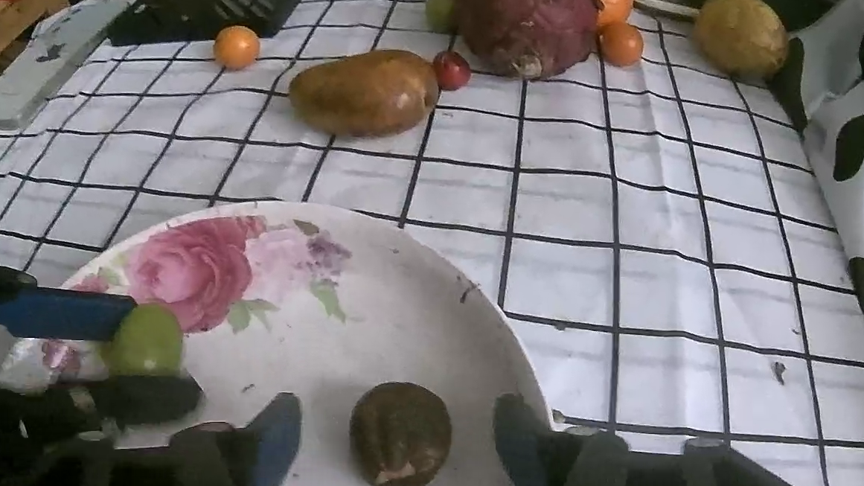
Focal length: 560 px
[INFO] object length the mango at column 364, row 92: 72 millimeters
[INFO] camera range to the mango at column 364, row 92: 253 millimeters
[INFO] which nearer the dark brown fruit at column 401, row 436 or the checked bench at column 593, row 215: the dark brown fruit
